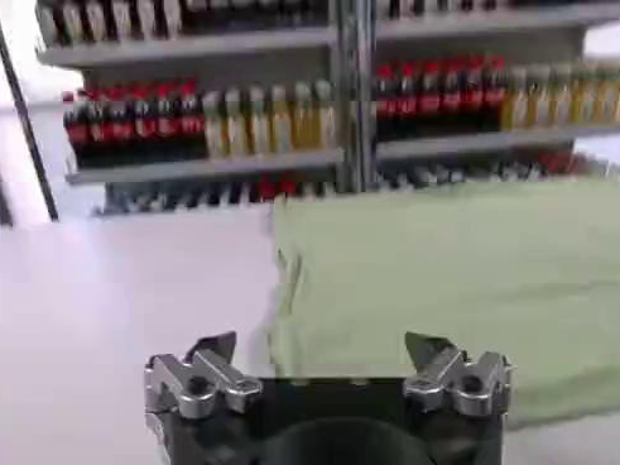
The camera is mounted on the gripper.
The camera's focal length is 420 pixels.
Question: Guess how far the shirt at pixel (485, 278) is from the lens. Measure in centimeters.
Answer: 36.5 cm from the camera.

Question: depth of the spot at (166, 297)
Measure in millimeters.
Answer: Roughly 372 mm from the viewpoint.

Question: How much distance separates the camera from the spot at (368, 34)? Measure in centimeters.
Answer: Estimated at 112.6 cm.

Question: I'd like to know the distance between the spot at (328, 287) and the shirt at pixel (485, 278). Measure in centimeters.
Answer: It comes to 13.6 cm.

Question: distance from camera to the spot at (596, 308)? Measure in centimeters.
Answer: It's roughly 31.5 cm from the lens.

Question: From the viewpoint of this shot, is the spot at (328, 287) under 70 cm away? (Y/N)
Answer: Y

